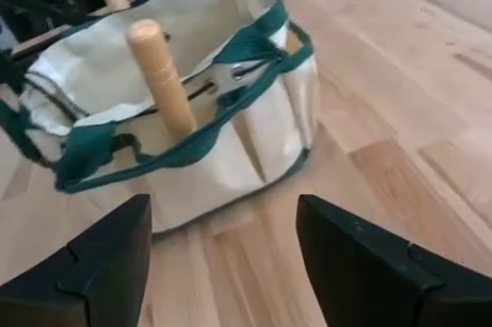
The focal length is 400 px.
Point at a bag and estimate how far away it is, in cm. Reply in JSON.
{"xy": [85, 128], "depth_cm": 23.1}
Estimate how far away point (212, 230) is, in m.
0.313
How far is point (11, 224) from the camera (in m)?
0.409
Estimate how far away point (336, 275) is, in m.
0.083
